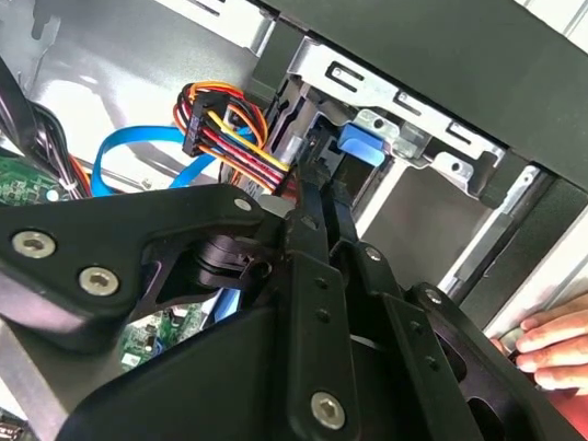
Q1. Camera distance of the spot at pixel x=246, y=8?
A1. The camera is 12.3cm from the spot at pixel x=246, y=8.

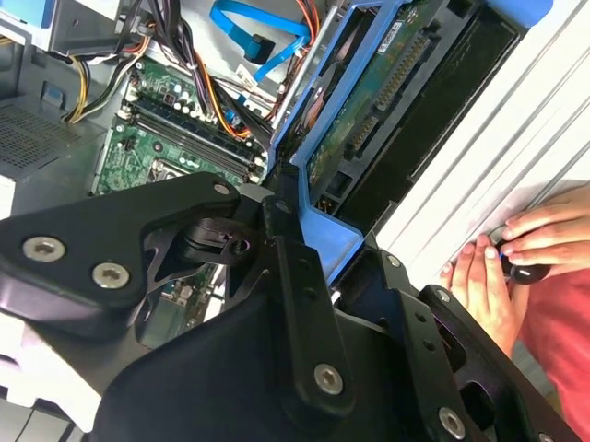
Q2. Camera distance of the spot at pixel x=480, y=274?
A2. The camera is 45.9cm from the spot at pixel x=480, y=274.

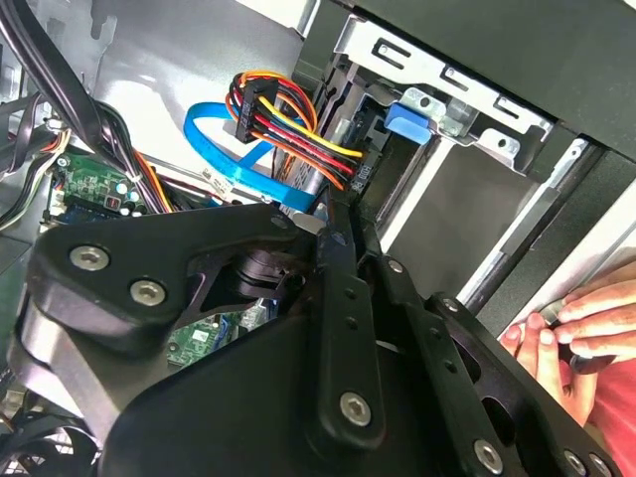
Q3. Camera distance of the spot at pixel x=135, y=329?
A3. The camera is 6.7cm from the spot at pixel x=135, y=329.

